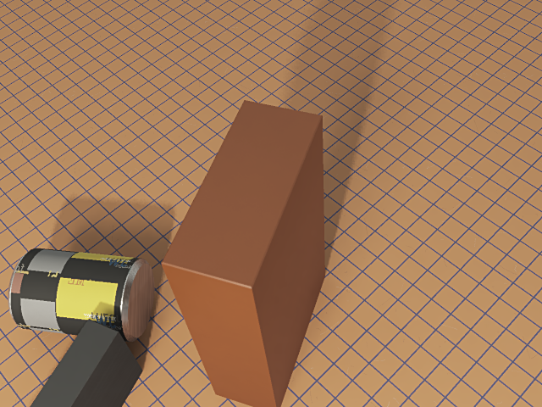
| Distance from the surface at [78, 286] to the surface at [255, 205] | 22.6cm |
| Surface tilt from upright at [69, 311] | 39° |
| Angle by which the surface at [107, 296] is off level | 25° |
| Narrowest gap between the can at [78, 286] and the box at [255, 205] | 8.0cm |
